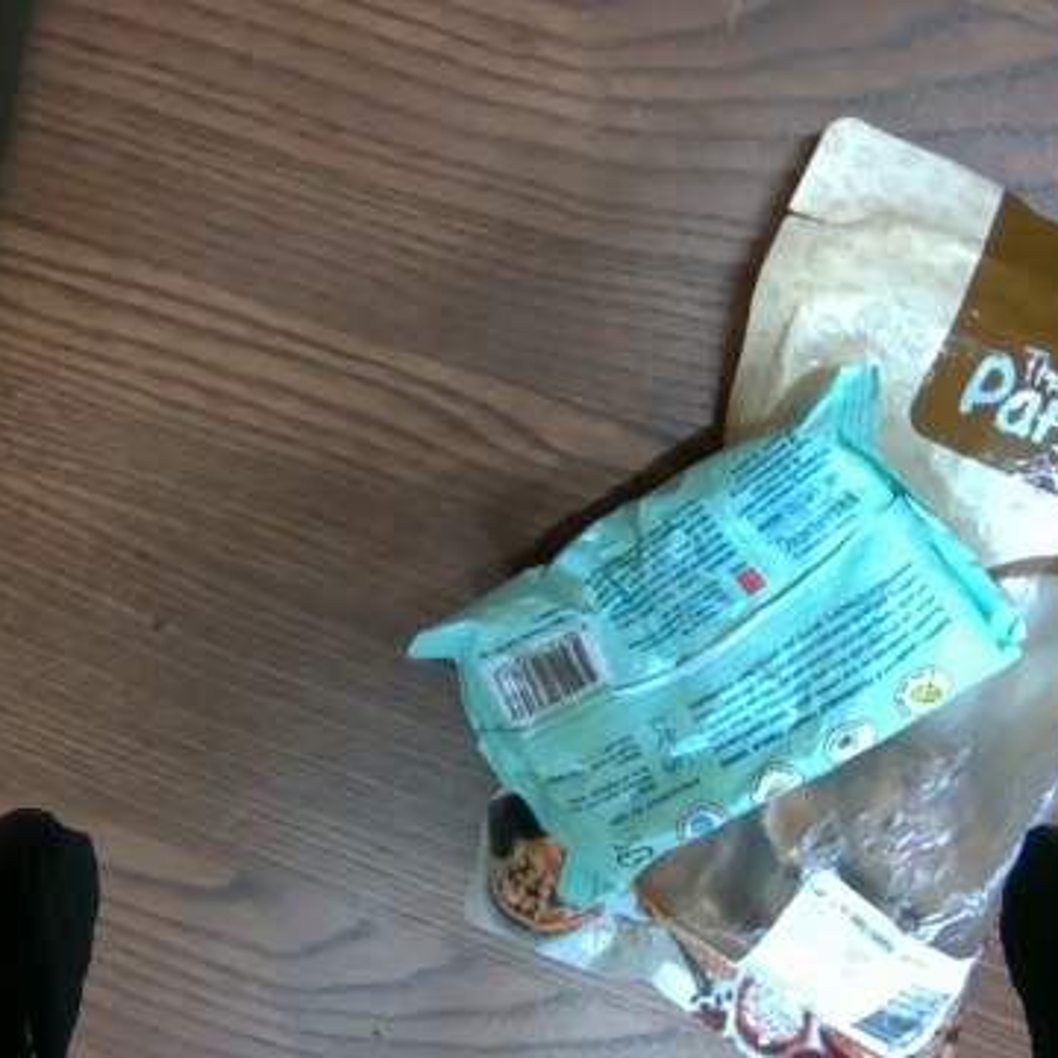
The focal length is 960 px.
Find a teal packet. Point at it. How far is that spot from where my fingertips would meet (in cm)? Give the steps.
Where the fingertips would meet: pixel (528, 870), depth ≈ 9.5 cm
Teal packet: pixel (765, 615), depth ≈ 21.4 cm
Ahead = object depth − fingertip depth = 21.4 − 9.5 = 11.9 cm
Right of the fingertips ≈ 5.2 cm
Down from the fingertips ≈ -1.5 cm
Straight-line distance = √(ahead² + right² + down²) = √(11.9² + 5.2² + (-1.5)²) = 13.1 cm
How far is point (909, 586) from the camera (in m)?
0.20
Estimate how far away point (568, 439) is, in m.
0.26
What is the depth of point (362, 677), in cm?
27.4
